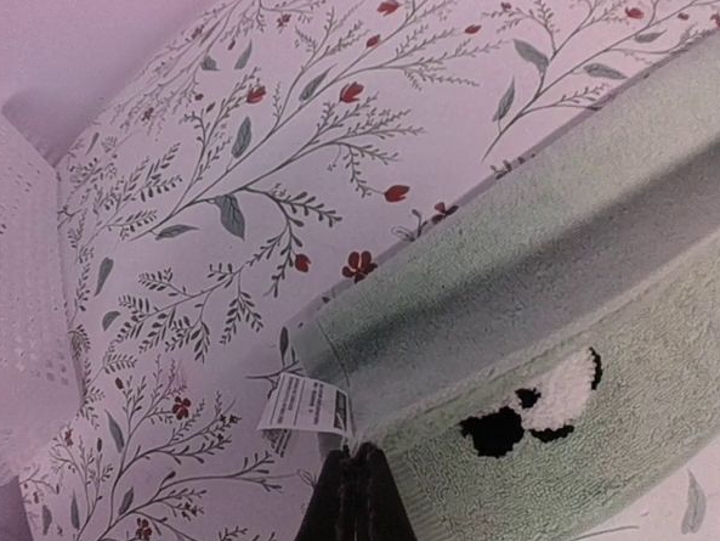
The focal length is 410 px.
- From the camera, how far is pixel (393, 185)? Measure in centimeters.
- About 19.4 centimeters.
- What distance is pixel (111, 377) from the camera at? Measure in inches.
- Approximately 9.4 inches.
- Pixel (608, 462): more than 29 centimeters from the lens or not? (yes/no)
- No.
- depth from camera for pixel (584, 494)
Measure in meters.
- It's 0.124 meters away.
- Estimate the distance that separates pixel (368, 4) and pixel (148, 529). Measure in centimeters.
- That's roughly 36.6 centimeters.
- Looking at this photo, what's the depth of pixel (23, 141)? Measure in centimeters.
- The camera is 30.3 centimeters from pixel (23, 141).
